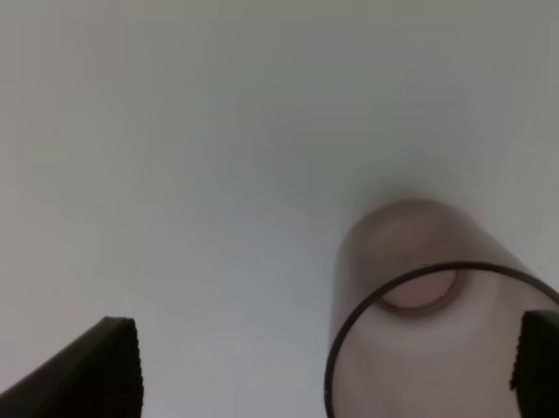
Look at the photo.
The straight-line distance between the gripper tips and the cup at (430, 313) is 13.1 cm.
